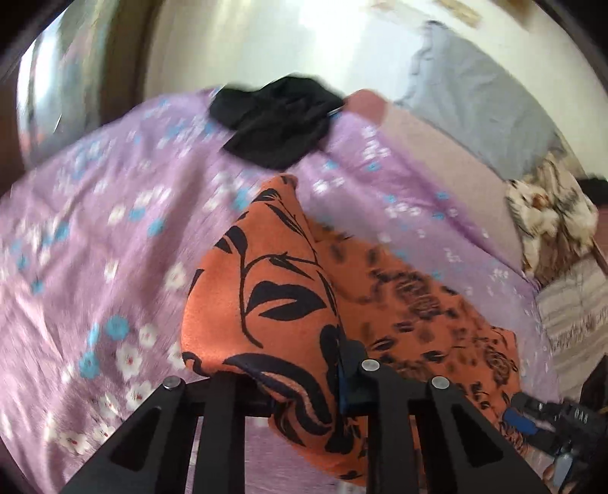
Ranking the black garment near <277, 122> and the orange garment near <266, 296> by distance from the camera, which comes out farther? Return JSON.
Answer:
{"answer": "black garment"}
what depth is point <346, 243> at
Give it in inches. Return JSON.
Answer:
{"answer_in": 10.8}
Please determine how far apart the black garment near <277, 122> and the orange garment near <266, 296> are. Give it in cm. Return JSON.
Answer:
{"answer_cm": 40.9}
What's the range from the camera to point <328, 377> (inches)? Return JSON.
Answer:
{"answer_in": 3.0}
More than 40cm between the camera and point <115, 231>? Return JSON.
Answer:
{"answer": false}
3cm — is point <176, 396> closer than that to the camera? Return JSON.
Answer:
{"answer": false}
